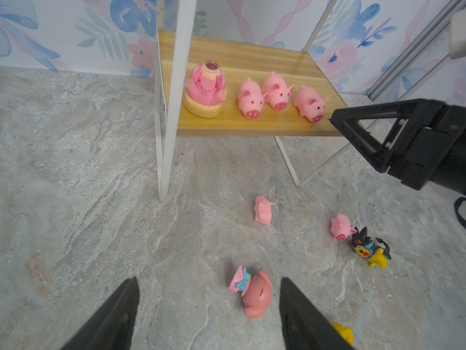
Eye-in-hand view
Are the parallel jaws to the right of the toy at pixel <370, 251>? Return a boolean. false
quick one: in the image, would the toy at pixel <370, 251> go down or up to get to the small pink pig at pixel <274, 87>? up
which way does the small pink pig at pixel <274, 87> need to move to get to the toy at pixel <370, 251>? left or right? right
